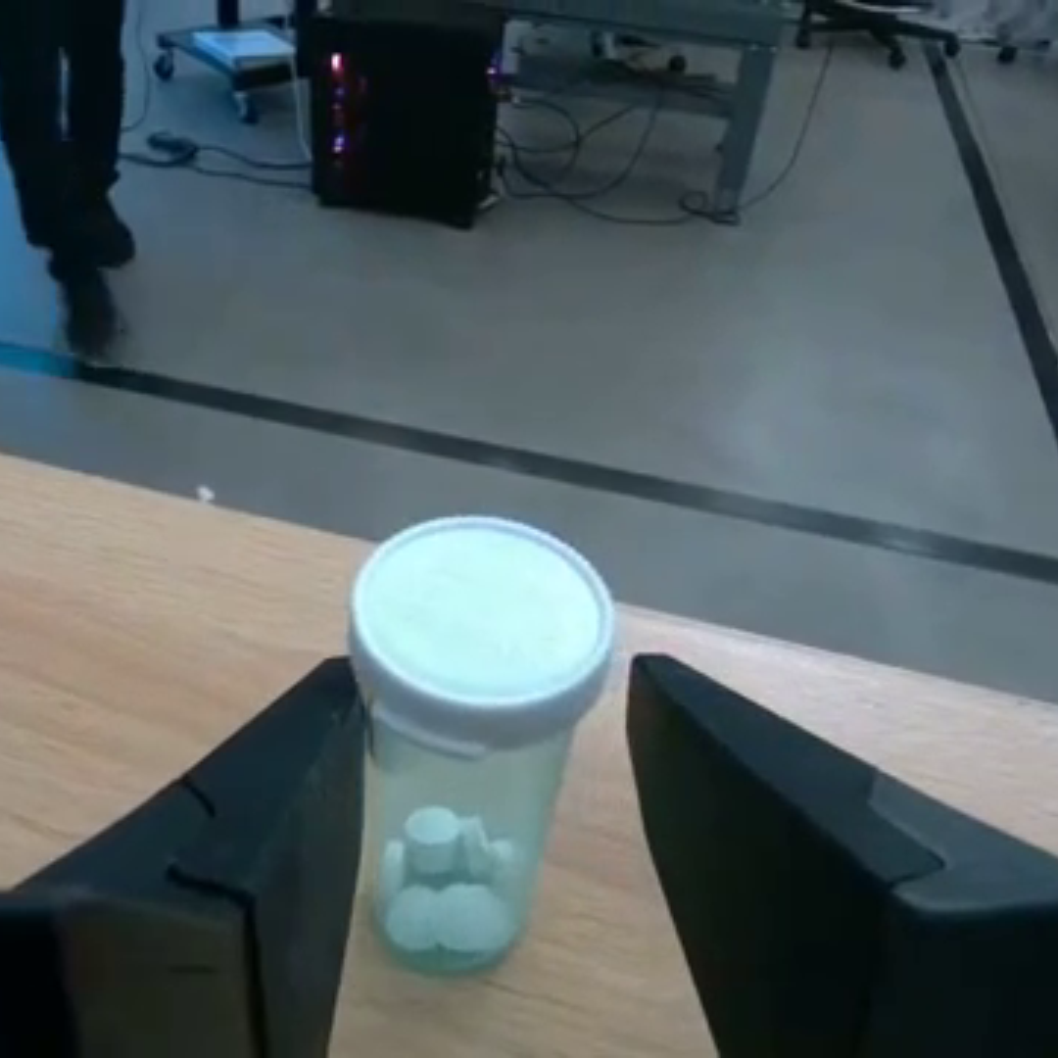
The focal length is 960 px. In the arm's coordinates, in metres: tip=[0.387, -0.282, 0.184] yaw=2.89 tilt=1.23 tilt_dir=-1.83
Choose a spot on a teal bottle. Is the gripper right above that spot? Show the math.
Teal bottle: pixel (474, 768)
Spot straight below the gripper: (514, 690)
Error right in the image: about -0.005 m
Error up in the image: about -0.013 m
Image right, in the arm's axes = (cos(yaw), sin(yaw)) = (cos(2.89), sin(2.89)) = (-0.969, 0.249)
Image up, in the arm's axes = (-sin(yaw), cos(yaw)) = (-0.249, -0.969)
Move = error right * image right + error up * image up = -0.005 * (-0.969, 0.249) + (-0.013) * (-0.249, -0.969) = (0.008, 0.011) m
Target = tip + move = (0.387, -0.282) + (0.008, 0.011) = (0.395, -0.271) m
Distance to move = sqrt(0.008^2 + 0.011^2) = 0.014 m
Lined up (within 0.02 m)? 0.014 < 0.02, so yes
